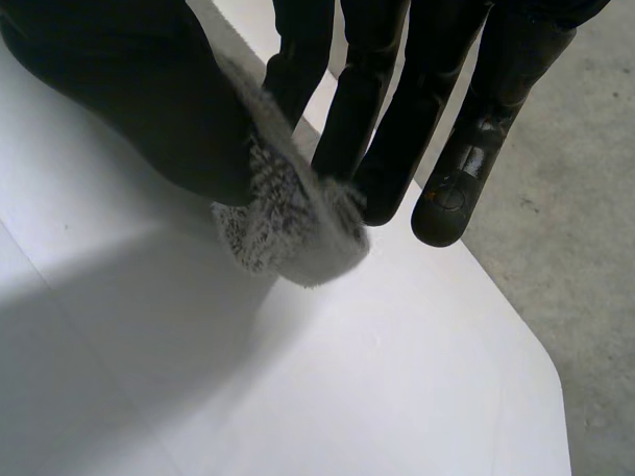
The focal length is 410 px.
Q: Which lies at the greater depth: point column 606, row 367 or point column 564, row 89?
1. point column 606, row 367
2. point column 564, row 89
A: 1.
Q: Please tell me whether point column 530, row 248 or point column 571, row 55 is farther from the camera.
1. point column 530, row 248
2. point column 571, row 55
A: 1.
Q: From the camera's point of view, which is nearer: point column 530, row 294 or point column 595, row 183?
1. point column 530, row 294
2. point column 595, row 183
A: 2.
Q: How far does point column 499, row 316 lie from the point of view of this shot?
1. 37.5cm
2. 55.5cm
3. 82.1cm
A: 2.
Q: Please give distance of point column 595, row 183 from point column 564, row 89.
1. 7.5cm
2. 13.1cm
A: 2.
